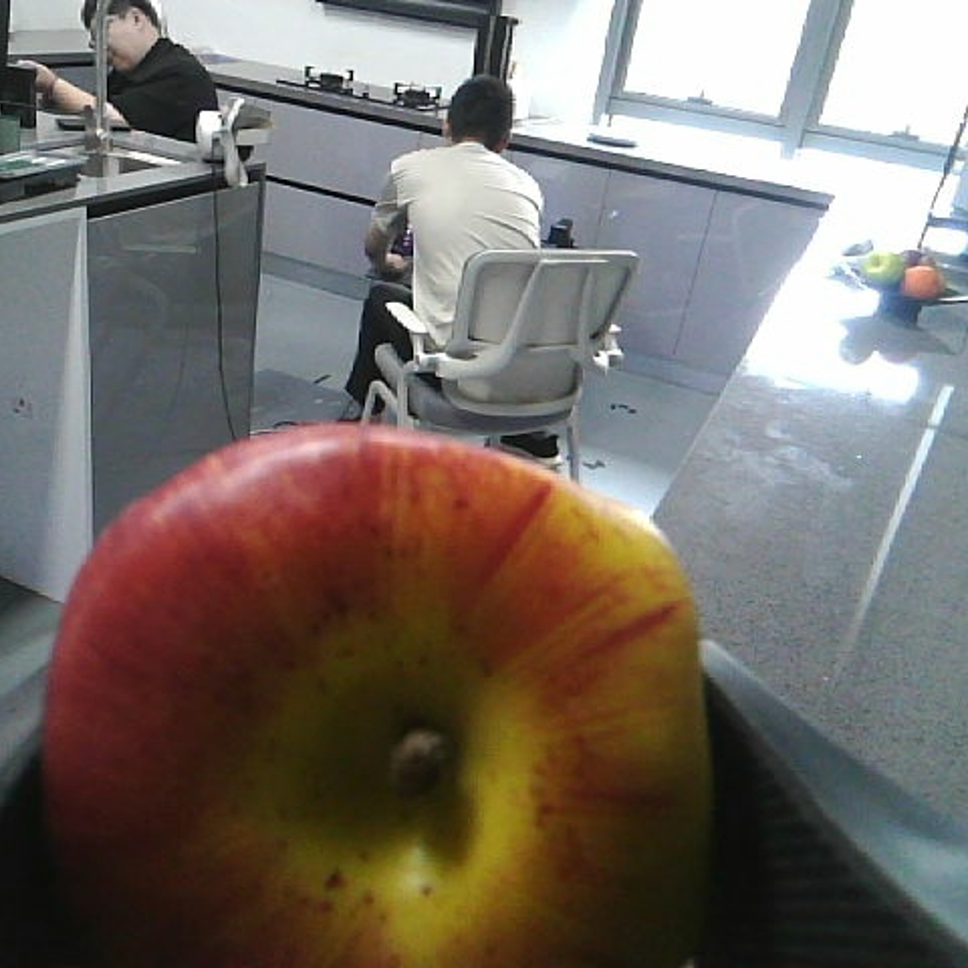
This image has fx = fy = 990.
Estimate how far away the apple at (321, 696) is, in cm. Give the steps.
Real span ~ 6.1 cm
Edges: (47, 696), (702, 696)
Span in the image = 702 - 47 = 655 px
Distance = focal length * real span / span in the image = 990 * 6.1 / 655 = 9.2 cm
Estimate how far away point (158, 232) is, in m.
2.052
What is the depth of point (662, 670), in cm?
9.3
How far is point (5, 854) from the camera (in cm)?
8.3
